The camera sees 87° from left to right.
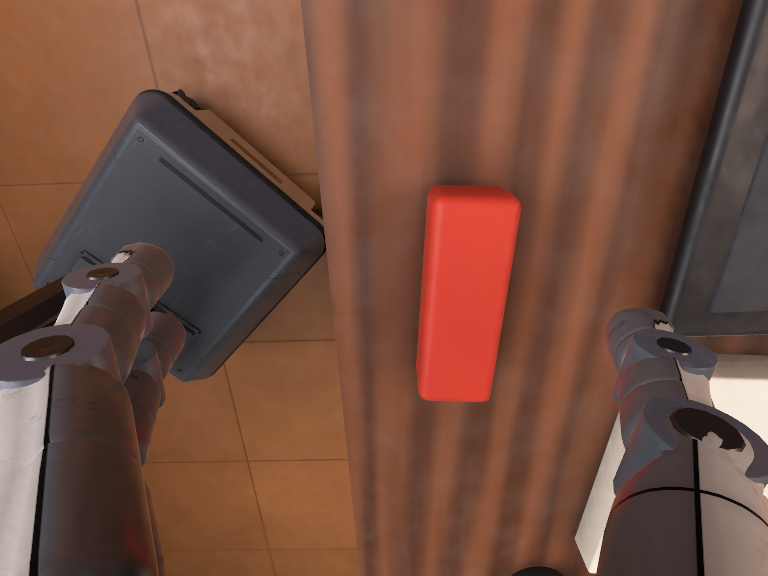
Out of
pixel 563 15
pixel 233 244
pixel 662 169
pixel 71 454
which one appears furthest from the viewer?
pixel 233 244

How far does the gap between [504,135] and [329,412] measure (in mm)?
1234

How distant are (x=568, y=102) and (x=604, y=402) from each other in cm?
27.6

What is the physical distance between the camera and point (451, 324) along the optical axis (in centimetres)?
30.3

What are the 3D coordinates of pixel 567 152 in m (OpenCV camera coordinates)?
(0.134, -0.099, 0.299)

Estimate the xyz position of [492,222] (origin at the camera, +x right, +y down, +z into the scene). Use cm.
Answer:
(7.2, -4.3, 27.0)

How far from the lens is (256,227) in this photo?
0.844 meters

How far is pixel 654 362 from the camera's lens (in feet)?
0.317

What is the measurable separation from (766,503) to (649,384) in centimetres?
2.9

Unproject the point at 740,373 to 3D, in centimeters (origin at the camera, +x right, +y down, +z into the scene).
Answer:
(29.6, 7.1, 33.9)

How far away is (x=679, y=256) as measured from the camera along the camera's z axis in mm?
308

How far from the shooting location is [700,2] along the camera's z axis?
0.853ft

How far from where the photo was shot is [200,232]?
33.46 inches

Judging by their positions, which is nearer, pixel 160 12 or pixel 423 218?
pixel 423 218

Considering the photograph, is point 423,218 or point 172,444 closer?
point 423,218

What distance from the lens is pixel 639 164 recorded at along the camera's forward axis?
30.2cm

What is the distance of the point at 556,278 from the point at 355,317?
0.173 meters

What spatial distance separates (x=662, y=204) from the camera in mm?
313

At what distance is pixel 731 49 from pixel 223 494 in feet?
5.896

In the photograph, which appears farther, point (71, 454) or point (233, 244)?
point (233, 244)

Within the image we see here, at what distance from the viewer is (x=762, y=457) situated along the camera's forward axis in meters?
0.069

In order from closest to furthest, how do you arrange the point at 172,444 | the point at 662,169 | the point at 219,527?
the point at 662,169
the point at 172,444
the point at 219,527

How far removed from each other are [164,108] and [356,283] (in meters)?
0.702
